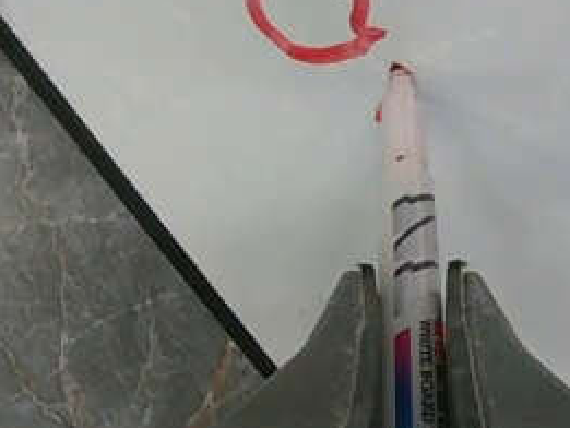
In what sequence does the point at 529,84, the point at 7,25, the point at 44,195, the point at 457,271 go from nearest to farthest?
1. the point at 457,271
2. the point at 529,84
3. the point at 7,25
4. the point at 44,195

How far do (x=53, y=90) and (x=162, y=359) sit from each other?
8.4cm

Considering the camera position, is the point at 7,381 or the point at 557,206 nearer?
the point at 557,206

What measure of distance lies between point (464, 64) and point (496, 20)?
0.012 m

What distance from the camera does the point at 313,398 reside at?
0.090m

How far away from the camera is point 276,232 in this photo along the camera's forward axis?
22.7 cm

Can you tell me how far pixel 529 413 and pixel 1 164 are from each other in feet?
0.645

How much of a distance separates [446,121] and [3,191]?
12.3cm

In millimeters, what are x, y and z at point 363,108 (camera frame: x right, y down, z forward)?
(17, -22, 197)

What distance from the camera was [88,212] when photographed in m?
0.261

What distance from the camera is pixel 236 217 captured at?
0.750 feet

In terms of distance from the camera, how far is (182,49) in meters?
0.208

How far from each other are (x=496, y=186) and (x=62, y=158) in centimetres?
11.9

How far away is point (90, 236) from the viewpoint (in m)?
0.262

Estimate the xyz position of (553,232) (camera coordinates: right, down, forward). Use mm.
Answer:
(57, 4, 195)

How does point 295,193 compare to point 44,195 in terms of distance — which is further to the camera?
point 44,195

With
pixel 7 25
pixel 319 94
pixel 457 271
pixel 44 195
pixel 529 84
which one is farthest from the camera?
pixel 44 195

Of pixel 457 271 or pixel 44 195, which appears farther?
pixel 44 195

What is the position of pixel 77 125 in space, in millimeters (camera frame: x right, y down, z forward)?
(-47, -21, 231)

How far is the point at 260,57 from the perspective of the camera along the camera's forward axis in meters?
0.201

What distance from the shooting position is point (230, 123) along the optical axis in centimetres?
21.3

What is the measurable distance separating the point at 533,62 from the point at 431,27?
2.1 centimetres

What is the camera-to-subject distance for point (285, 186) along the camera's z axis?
0.218 meters
